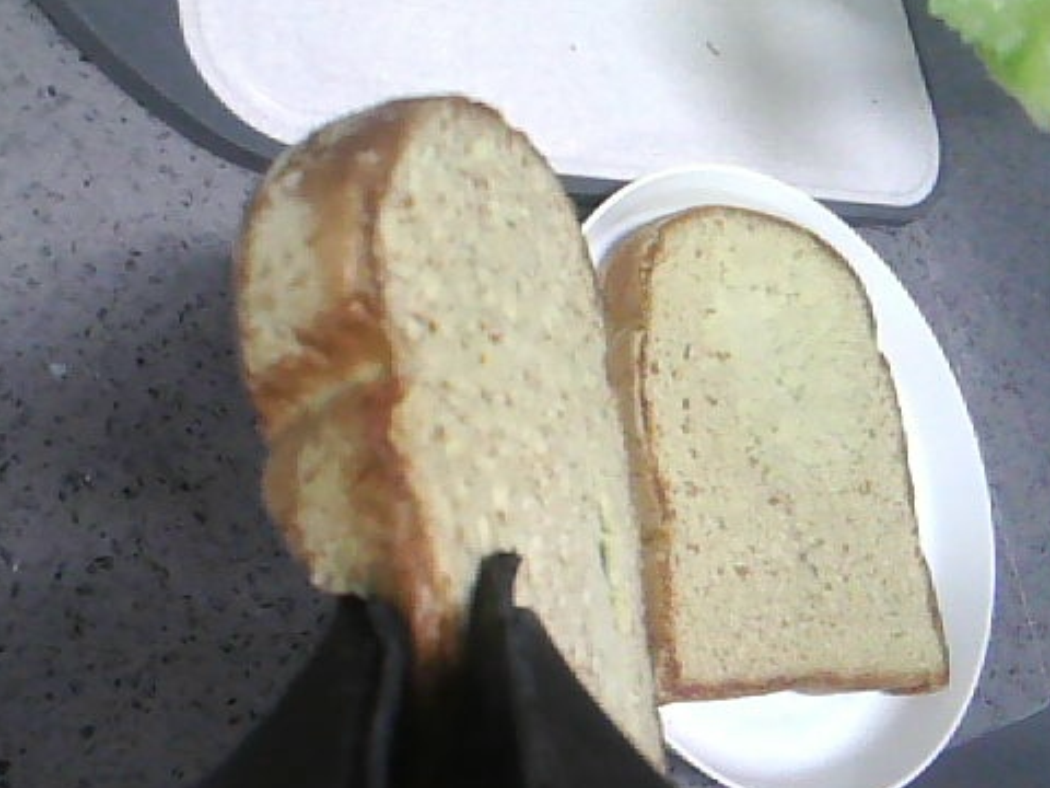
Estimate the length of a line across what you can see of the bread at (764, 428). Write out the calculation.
True span: about 13.8 cm
Endpoints: (731, 208), (804, 689)
Apparent span = sqrt((804 - 731)^2 + (689 - 208)^2) = 487 px
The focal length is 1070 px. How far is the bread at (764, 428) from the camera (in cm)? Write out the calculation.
Depth = focal length * true span / apparent span = 1070 * 13.8 / 487 = 30.3 cm
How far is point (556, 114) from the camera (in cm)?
31.6
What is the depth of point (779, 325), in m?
0.317
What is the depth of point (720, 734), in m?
0.285
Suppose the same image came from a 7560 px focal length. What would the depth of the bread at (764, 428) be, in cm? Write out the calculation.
Depth = focal length * true span / apparent span = 7560 * 13.8 / 487 = 214.2 cm
